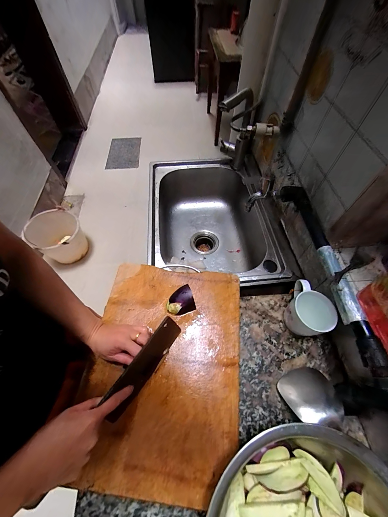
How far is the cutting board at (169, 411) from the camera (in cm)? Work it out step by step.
Opposite edges: (187, 272), (146, 501)
Physical span ≈ 47.0 cm
Apparent span = √((187 − 146)² + (501 − 272)²) = 233 px
Focal length ≈ 200 px
Depth = focal length × physical span / apparent span = 200 × 47.0 / 233 = 40.3 cm
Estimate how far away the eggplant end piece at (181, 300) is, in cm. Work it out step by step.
Opposite edges: (166, 306), (193, 296)
Physical span ≈ 6.4 cm
Apparent span = √((193 − 166)² + (306 − 296)²) = 29 px
Depth = focal length × physical span / apparent span = 200 × 6.4 / 29 = 44.1 cm
